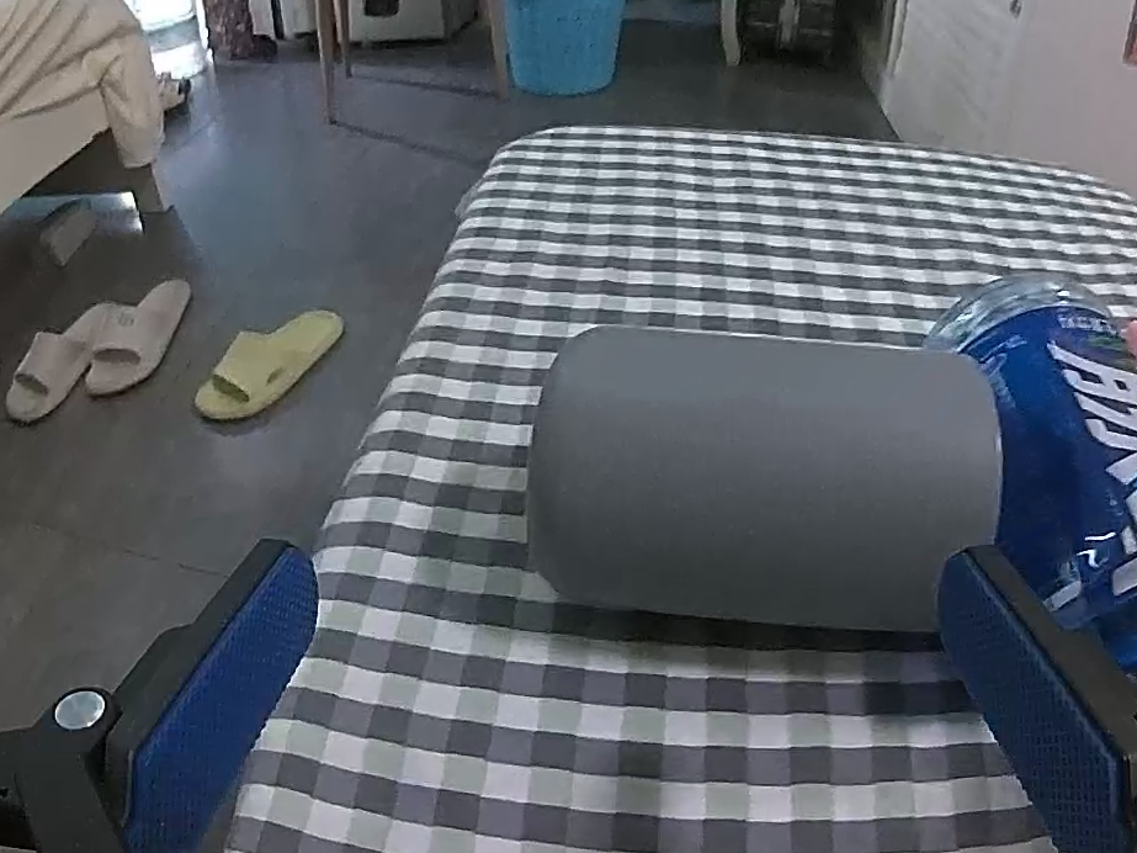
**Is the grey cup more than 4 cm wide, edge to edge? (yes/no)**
Yes

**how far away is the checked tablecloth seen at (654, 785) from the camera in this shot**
Depth: 15.3 cm.

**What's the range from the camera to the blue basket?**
Looks like 180.8 cm.

